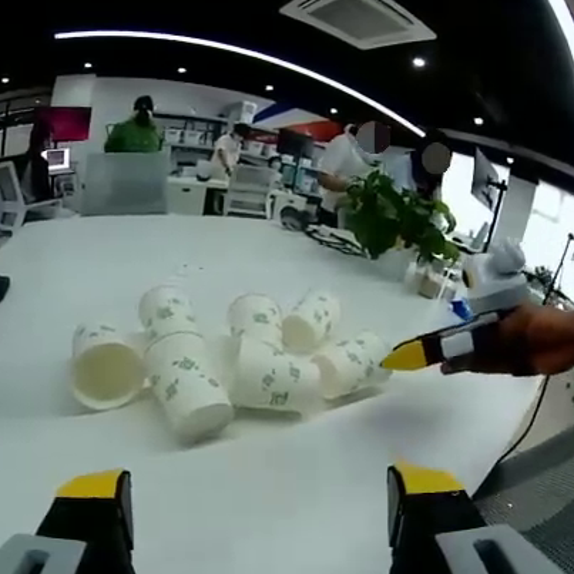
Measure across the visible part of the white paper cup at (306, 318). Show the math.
Physical size: about 5.8 cm
Endpoints: (295, 306), (325, 337)
Apparent size = sqrt((325 - 295)^2 + (337 - 306)^2) = 43 px
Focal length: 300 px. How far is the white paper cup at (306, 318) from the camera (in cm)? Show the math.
Distance from the camera = focal length * physical size / apparent size = 300 * 5.8 / 43 = 40.5 cm
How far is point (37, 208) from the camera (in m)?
1.450
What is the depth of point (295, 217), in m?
1.149
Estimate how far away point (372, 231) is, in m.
0.793
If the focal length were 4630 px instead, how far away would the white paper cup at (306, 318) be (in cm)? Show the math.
Distance from the camera = focal length * physical size / apparent size = 4630 * 5.8 / 43 = 624.5 cm
